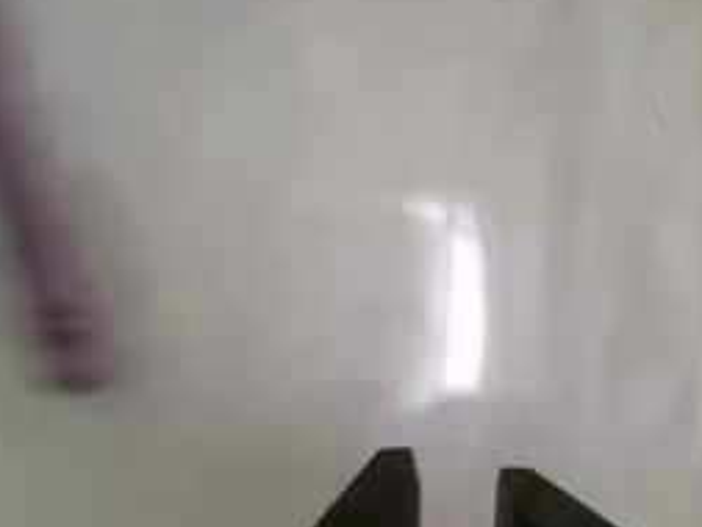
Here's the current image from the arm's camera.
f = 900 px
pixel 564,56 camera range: 7.0 inches
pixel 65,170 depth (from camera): 6.3 inches
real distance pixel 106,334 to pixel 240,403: 1.0 inches
